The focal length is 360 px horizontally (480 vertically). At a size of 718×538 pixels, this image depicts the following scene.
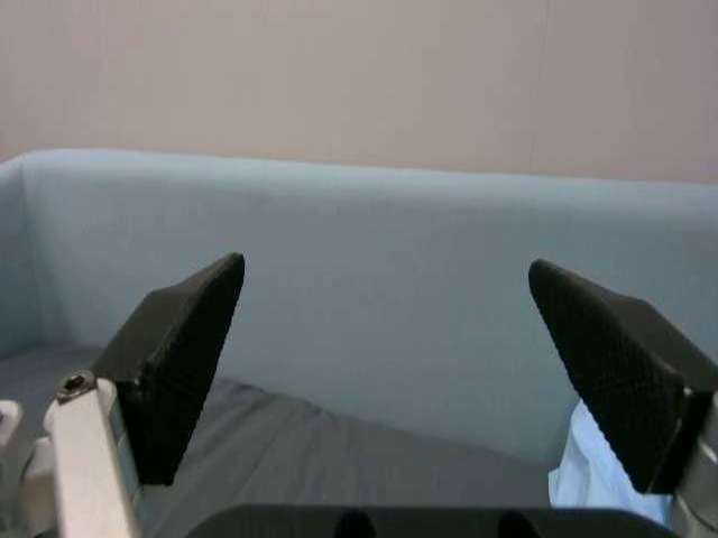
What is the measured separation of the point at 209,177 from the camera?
0.440 metres

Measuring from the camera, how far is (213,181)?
439 mm

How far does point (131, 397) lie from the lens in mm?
76

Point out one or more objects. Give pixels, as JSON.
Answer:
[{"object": "backrest", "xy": [381, 291]}]
